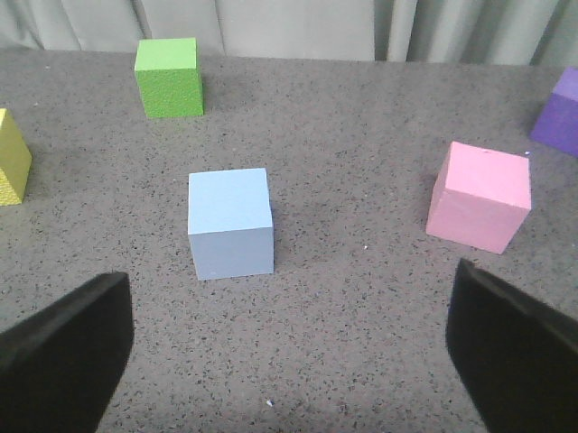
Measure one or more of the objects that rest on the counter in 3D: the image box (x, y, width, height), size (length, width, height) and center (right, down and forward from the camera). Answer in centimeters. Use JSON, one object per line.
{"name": "light blue cube", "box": [188, 168, 86, 112], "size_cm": [6.0, 5.8, 6.1], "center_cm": [-4.5, 0.8, 34.9]}
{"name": "pink cube", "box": [426, 142, 105, 111], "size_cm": [6.6, 5.9, 6.0], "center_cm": [15.5, -1.4, 37.4]}

